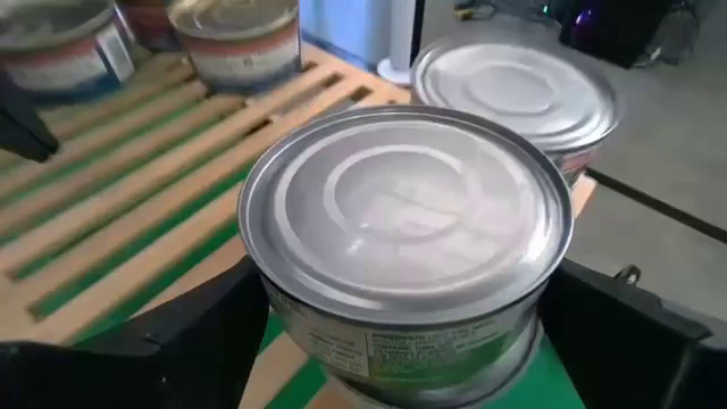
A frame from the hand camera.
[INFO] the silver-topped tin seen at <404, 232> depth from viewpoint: 0.086 meters
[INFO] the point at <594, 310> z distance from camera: 0.079 meters
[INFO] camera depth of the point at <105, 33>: 0.255 meters
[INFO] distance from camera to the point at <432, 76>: 0.175 meters
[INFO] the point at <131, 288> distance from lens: 0.173 meters
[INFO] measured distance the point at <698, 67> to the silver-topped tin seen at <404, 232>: 2.919 meters
